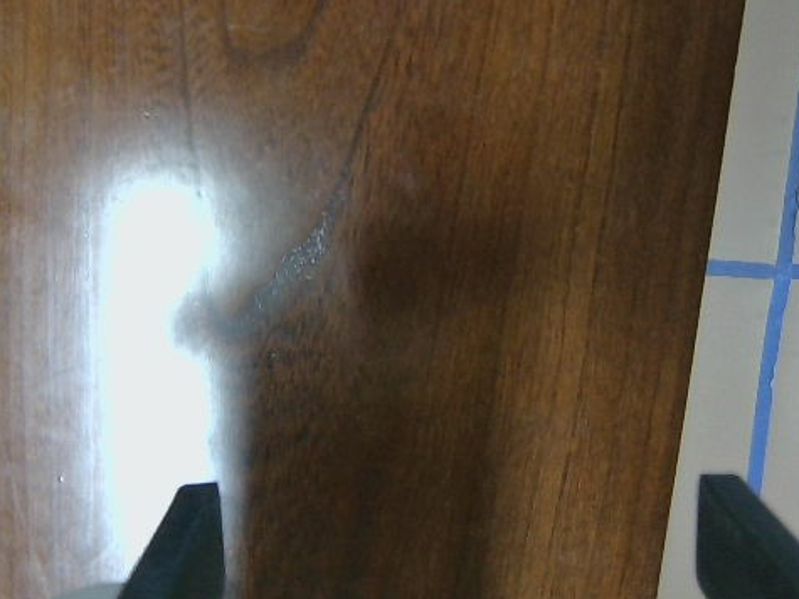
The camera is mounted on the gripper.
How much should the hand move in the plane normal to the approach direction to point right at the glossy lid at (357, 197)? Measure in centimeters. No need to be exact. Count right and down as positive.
(-2, -5)
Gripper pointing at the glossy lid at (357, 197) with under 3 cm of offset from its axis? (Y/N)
N.
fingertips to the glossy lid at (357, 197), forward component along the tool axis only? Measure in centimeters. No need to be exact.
10
